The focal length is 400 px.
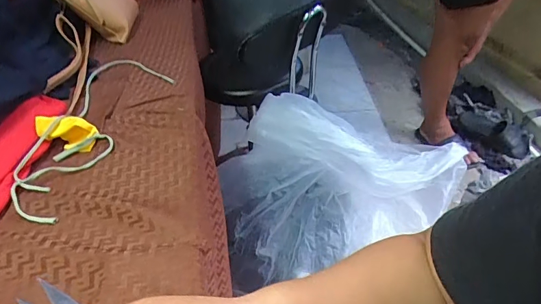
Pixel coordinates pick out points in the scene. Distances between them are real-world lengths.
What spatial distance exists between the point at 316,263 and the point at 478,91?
4.715 feet

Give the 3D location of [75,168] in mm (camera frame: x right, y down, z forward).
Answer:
(-279, 23, 571)

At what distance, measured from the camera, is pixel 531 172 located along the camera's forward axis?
23.0 centimetres

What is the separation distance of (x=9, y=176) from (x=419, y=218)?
2.918 feet

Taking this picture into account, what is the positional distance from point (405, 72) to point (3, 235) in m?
2.335

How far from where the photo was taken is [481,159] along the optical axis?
1575 mm

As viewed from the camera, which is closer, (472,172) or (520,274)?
(520,274)

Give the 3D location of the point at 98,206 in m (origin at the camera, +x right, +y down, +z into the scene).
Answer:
(-0.216, 0.068, 0.502)

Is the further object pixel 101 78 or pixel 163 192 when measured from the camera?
pixel 101 78

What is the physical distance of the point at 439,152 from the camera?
108.2 centimetres

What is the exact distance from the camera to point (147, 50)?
896 millimetres

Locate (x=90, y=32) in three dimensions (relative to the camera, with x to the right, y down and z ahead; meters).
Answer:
(-0.402, -0.267, 0.893)

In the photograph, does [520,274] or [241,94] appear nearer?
[520,274]

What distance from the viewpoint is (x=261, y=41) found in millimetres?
943

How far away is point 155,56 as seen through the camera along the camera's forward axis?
883 mm

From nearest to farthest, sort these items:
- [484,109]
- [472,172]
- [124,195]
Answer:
[124,195] → [472,172] → [484,109]

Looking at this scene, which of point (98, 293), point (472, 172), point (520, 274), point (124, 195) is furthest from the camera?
point (472, 172)

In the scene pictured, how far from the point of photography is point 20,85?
619mm

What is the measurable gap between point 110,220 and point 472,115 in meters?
1.779

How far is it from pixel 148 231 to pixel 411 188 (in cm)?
70.6

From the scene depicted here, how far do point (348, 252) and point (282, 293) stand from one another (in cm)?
74.4

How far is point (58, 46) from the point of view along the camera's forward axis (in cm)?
81.4

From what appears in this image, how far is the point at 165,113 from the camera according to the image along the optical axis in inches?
27.19
